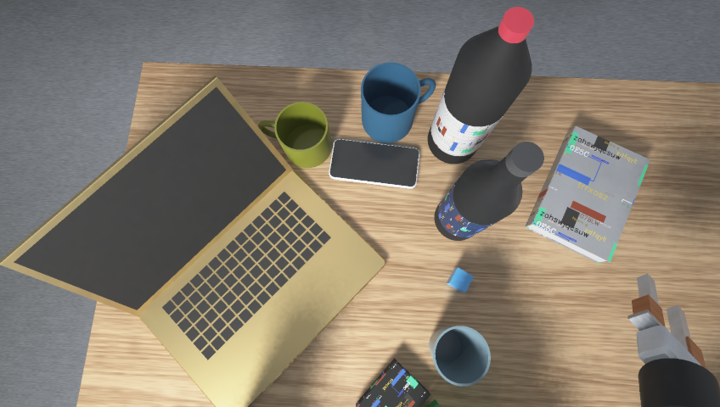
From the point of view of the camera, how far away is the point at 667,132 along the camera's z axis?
2.278 feet

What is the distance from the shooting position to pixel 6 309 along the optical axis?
1517 millimetres

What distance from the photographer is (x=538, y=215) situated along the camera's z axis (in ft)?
2.08

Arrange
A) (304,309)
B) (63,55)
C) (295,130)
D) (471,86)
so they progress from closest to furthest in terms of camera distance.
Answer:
(471,86), (304,309), (295,130), (63,55)

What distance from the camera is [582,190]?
643mm

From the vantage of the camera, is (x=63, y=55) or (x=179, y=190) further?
(x=63, y=55)

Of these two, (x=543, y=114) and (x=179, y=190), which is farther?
(x=543, y=114)

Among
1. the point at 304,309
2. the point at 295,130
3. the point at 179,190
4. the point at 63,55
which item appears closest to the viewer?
the point at 179,190

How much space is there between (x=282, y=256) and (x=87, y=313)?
128.8cm

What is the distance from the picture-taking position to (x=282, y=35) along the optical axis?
5.789ft

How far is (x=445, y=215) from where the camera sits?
1.915 ft

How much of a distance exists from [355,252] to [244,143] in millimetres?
238

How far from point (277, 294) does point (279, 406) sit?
166mm

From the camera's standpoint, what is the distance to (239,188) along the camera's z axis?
0.63 meters

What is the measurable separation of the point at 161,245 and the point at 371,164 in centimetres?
34.8

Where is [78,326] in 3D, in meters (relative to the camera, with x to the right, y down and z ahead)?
(-1.050, 0.461, 1.498)

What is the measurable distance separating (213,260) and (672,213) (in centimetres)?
75.4

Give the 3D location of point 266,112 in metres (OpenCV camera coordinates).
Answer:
(-0.167, -0.163, 0.716)

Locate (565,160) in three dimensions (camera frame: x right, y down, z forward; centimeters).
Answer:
(33.4, -7.0, 65.5)

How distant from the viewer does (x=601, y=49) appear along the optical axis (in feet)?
5.65

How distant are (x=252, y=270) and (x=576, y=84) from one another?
0.65m

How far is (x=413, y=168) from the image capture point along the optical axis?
67.9 centimetres

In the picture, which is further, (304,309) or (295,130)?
(295,130)
